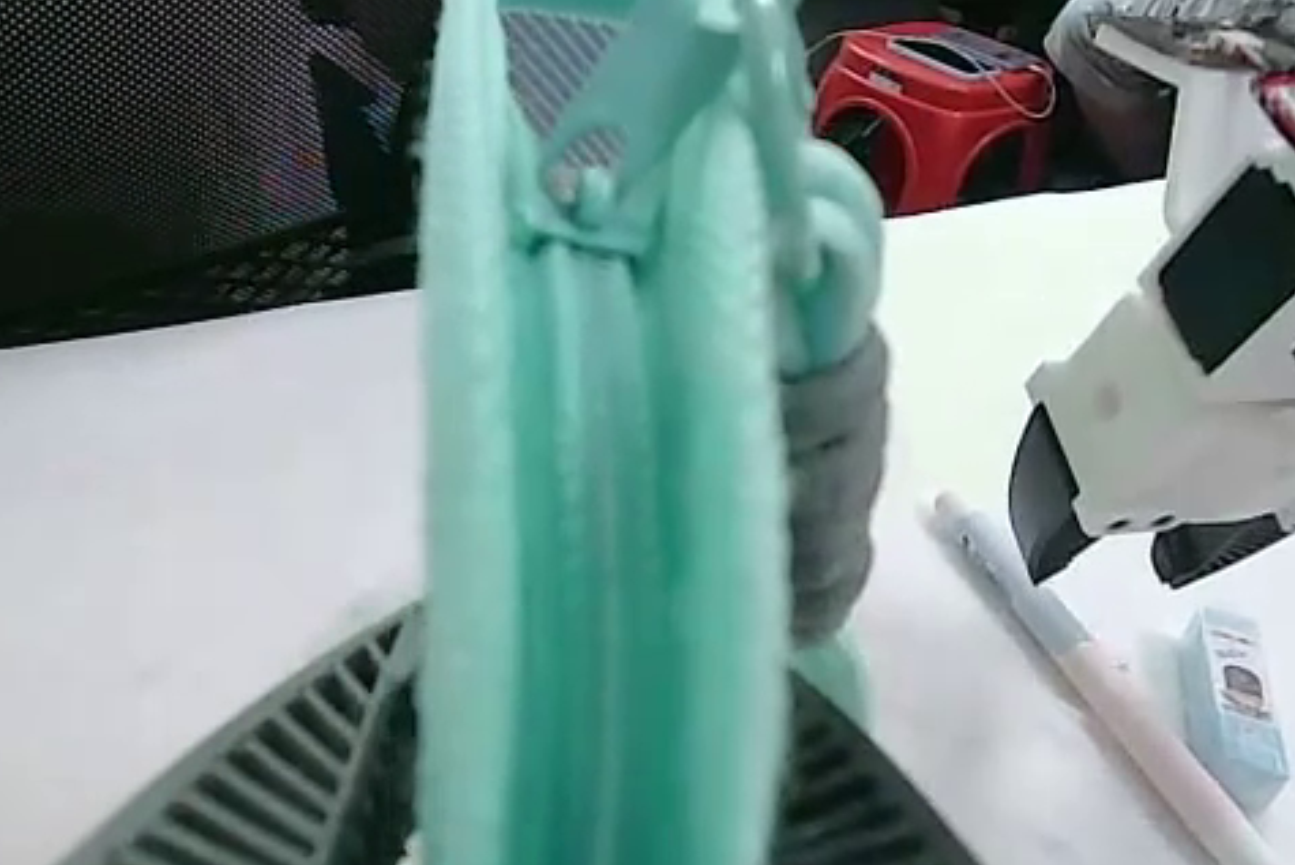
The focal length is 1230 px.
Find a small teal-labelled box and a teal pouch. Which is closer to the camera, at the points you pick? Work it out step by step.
Small teal-labelled box: at (1233, 729), depth ≈ 28.2 cm
Teal pouch: at (644, 244), depth ≈ 10.1 cm
Comparison: 10.1 < 28.2
Closer to the camera: teal pouch
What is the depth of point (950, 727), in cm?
29.3
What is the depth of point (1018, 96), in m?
1.40
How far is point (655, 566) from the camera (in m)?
0.09
